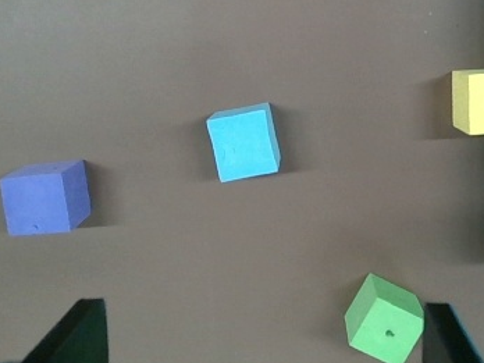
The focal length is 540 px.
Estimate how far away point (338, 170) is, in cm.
58.5
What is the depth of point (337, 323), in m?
0.610
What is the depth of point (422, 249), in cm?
59.9
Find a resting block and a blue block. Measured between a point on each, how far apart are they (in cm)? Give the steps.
Resting block: pixel (383, 317), depth ≈ 54.6 cm
Blue block: pixel (241, 134), depth ≈ 51.8 cm
Offset across the image ≈ 23.5 cm
Depth offset = 54.6 - 51.8 = 2.8 cm
Straight-line distance = sqrt(offset across the image^2 + depth offset^2) = sqrt(23.5^2 + 2.8^2) = 23.7 cm
